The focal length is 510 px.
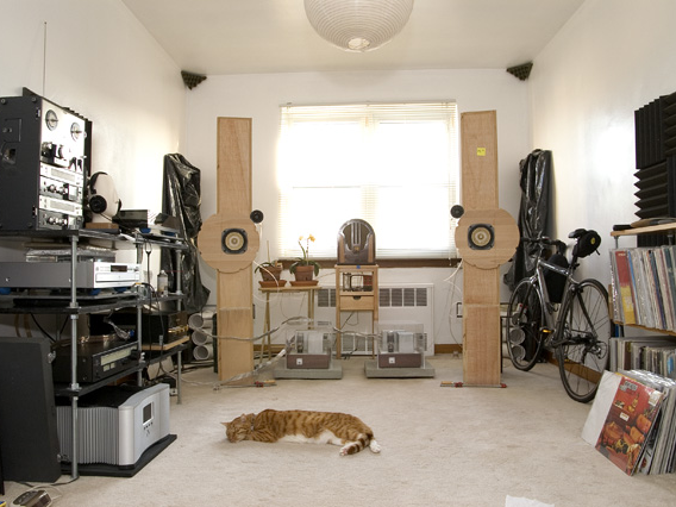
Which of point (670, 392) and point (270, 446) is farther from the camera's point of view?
point (270, 446)

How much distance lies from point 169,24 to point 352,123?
6.61ft

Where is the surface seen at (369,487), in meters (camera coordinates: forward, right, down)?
(2.01, 0.12, 0.93)

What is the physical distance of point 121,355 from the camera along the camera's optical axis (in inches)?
96.4

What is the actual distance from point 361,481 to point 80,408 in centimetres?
123

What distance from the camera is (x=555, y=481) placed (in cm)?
207

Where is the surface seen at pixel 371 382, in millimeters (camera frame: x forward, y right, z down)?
(3869, 256, 983)

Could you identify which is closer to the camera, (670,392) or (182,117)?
(670,392)

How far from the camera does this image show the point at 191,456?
2.34m

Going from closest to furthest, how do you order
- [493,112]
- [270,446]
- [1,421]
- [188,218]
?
1. [1,421]
2. [270,446]
3. [493,112]
4. [188,218]

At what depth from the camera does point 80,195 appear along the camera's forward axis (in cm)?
263

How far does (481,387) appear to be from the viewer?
3.71m

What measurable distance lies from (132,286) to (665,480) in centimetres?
256

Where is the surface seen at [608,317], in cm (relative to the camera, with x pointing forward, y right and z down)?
(321, 169, 40)

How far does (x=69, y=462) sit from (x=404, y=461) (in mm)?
1447

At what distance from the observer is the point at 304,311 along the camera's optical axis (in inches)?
206

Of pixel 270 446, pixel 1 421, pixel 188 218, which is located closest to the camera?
pixel 1 421

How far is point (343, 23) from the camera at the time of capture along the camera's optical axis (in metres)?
3.03

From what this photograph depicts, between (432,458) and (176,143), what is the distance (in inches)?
156

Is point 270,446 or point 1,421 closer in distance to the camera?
point 1,421

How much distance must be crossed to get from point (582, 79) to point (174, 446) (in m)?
3.93

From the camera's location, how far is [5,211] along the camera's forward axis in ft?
7.45

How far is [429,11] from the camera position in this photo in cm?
405
